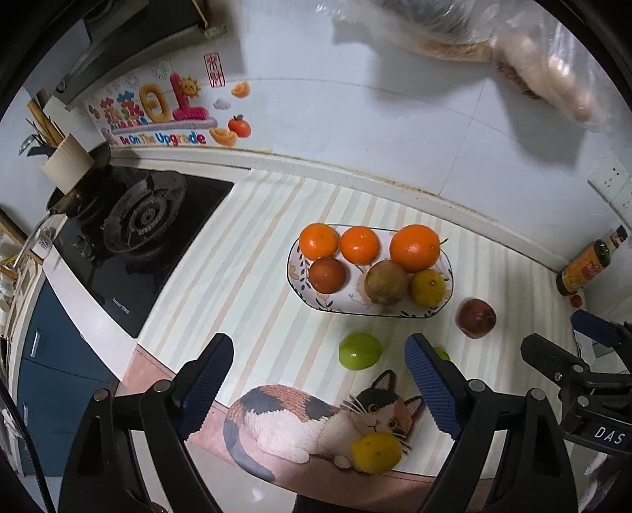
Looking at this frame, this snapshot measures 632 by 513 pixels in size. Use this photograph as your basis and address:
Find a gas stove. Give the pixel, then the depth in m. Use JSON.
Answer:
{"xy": [142, 221], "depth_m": 0.459}

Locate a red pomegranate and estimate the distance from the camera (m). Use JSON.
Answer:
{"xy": [475, 318], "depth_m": 0.305}

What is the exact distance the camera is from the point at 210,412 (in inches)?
11.79

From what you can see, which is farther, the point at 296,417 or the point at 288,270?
the point at 288,270

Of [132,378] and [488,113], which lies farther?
[132,378]

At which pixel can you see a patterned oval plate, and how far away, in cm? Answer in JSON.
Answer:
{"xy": [300, 292], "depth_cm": 36.5}

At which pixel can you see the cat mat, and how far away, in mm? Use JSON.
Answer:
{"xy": [308, 426], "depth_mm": 294}

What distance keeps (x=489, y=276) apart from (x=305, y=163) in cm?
44.8

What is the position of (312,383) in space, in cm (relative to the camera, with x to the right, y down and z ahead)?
(-0.7, 16.8, 32.5)

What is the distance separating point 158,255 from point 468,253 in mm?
637

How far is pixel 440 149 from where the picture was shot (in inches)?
13.47

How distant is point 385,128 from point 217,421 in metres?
0.548

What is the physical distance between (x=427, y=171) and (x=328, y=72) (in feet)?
0.822

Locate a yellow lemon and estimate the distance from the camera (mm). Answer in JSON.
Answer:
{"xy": [376, 452], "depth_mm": 227}

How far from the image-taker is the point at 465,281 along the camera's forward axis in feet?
1.290

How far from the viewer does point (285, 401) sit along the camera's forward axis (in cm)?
31.3

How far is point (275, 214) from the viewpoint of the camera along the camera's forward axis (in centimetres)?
47.1

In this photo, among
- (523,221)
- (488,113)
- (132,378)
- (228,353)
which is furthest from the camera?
(523,221)

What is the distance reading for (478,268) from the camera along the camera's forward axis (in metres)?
0.404

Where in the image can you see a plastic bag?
[545, 59]

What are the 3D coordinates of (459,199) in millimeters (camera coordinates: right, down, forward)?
(285, -137, 415)

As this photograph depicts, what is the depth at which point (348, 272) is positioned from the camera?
40.0 centimetres

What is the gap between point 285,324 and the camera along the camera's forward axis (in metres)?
0.369
